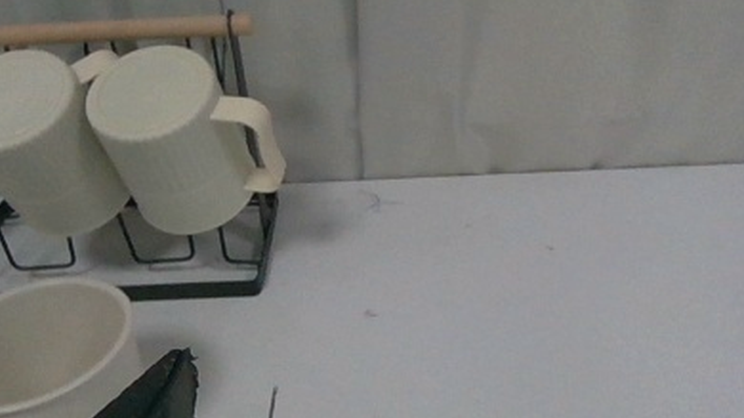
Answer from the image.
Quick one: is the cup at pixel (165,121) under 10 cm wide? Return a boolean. True
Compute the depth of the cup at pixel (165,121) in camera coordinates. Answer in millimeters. Approx. 421 mm.
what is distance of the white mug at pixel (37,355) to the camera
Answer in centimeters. Approx. 40.4 cm.
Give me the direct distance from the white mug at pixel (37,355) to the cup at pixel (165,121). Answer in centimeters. Approx. 14.3 cm.
